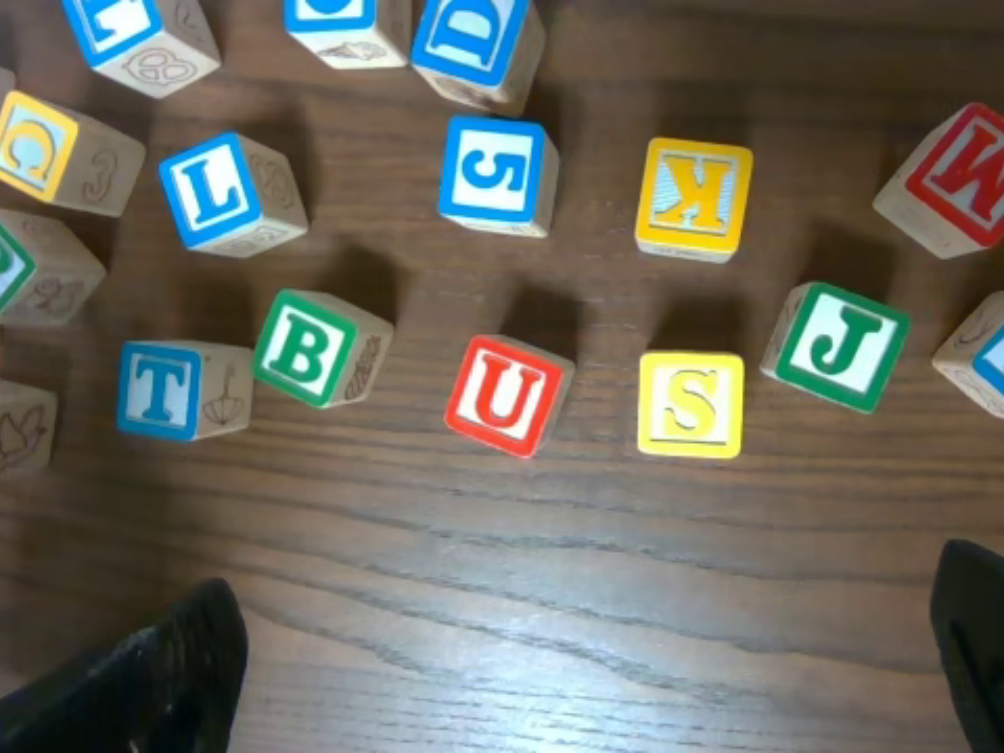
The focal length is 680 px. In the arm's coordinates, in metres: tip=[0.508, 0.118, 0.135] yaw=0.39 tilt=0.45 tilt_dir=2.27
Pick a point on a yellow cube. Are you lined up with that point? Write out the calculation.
Yellow cube: pixel (691, 383)
Going straight down, the gripper lands at: (627, 476)
Offset right in the picture ≈ 0.020 m
Offset up in the picture ≈ 0.032 m
Picture right, in the arm's axes = (cos(yaw), sin(yaw)) = (cos(0.39), sin(0.39)) = (0.925, 0.380)
Picture up, in the arm's axes = (-sin(yaw), cos(yaw)) = (-0.380, 0.925)
Move = offset right × picture right + offset up × picture up = 0.020 × (0.925, 0.380) + 0.032 × (-0.380, 0.925) = (0.006, 0.037) m
Goal = tip + move = (0.508, 0.118) + (0.006, 0.037) = (0.514, 0.155) m
Length of the move = √(0.006² + 0.037²) = 0.037 m
Lined up (within 0.02 m)? 0.037 ≥ 0.02, so no
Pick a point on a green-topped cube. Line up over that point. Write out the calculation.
Green-topped cube: pixel (835, 346)
Going straight down, the gripper lands at: (627, 476)
Offset right in the picture ≈ 0.060 m
Offset up in the picture ≈ 0.043 m
Picture right, in the arm's axes = (cos(yaw), sin(yaw)) = (cos(0.39), sin(0.39)) = (0.925, 0.380)
Picture up, in the arm's axes = (-sin(yaw), cos(yaw)) = (-0.380, 0.925)
Move = offset right × picture right + offset up × picture up = 0.060 × (0.925, 0.380) + 0.043 × (-0.380, 0.925) = (0.039, 0.063) m
Goal = tip + move = (0.508, 0.118) + (0.039, 0.063) = (0.547, 0.181) m
Length of the move = √(0.039² + 0.063²) = 0.074 m
Lined up before moving (within 0.02 m)? 0.074 ≥ 0.02, so no
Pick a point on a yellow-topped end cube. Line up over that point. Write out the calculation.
Yellow-topped end cube: pixel (36, 134)
Going straight down, the gripper lands at: (627, 476)
Offset right in the picture ≈ -0.197 m
Offset up in the picture ≈ 0.113 m
Picture right, in the arm's axes = (cos(yaw), sin(yaw)) = (cos(0.39), sin(0.39)) = (0.925, 0.380)
Picture up, in the arm's axes = (-sin(yaw), cos(yaw)) = (-0.380, 0.925)
Move = offset right × picture right + offset up × picture up = -0.197 × (0.925, 0.380) + 0.113 × (-0.380, 0.925) = (-0.225, 0.030) m
Goal = tip + move = (0.508, 0.118) + (-0.225, 0.030) = (0.283, 0.148) m
Length of the move = √((-0.225)² + 0.030²) = 0.227 m
Lined up before moving (within 0.02 m)? 0.227 ≥ 0.02, so no
